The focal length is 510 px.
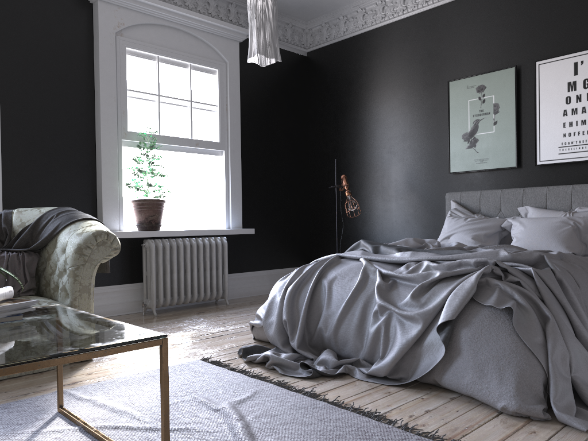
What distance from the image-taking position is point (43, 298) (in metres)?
3.75

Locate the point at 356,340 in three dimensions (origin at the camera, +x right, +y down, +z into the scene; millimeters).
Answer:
(414, 722, 3353)

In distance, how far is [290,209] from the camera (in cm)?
737

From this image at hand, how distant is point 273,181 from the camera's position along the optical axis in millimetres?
7145

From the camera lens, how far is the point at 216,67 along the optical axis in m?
6.34

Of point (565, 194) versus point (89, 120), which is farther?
point (89, 120)

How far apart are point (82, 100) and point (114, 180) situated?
885 mm

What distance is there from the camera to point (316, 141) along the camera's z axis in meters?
7.51

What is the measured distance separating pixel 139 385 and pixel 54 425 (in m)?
0.64

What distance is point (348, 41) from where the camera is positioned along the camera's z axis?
704 centimetres

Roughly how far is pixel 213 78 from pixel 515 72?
3483 mm

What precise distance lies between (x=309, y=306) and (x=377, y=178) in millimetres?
3431

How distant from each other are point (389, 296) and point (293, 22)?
5287 millimetres

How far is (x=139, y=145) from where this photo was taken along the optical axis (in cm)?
539

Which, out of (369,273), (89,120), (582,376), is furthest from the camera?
(89,120)

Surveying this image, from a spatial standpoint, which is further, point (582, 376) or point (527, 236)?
point (527, 236)

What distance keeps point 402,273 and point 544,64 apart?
319cm

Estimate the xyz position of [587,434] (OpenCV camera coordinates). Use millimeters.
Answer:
(1312, 914, 2278)

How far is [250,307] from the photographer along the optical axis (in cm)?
592

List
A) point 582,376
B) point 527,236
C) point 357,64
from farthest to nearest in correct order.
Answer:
point 357,64 → point 527,236 → point 582,376

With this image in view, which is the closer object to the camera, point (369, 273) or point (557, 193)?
point (369, 273)

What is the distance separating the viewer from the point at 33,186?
195 inches

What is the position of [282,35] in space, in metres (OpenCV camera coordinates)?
(-0.16, -2.76, 7.21)
